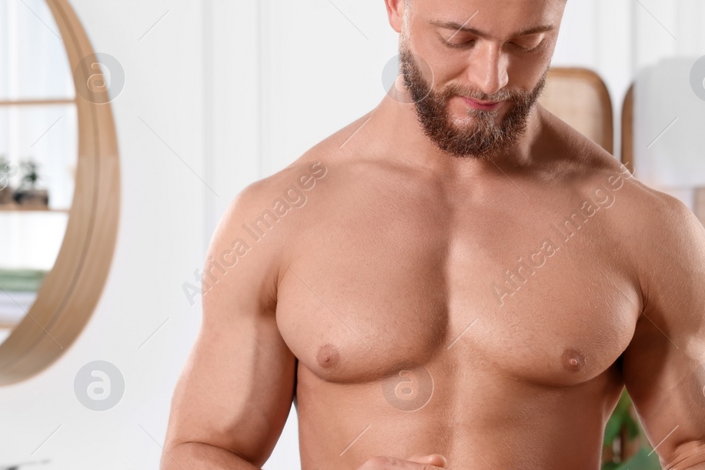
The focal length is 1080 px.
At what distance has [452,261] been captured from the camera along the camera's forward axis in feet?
3.90

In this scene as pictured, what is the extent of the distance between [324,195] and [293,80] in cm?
125

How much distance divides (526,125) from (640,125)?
1.80 meters

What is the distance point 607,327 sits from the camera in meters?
1.15

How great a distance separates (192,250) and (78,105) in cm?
40

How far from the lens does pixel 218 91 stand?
2.26 metres

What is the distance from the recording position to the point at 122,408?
2118 mm

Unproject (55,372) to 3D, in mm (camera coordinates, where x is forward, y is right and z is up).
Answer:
(1993, -557, -259)

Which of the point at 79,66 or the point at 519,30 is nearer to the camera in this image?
the point at 519,30

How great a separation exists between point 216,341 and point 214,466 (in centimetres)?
14

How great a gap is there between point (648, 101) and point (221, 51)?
122cm

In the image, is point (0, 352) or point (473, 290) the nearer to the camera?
point (473, 290)

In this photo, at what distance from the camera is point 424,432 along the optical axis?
1131 mm

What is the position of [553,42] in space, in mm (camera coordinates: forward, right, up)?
(1138, 206, 199)

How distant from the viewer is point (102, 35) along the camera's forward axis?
6.74ft

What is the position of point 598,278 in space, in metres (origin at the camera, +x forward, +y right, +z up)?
(1.16, 0.26, -0.05)

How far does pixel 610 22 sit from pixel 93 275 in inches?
76.6

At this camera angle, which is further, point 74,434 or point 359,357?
point 74,434

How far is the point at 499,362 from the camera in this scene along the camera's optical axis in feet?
3.74

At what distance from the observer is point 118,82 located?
6.83 feet

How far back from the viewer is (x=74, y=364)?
2.03 metres
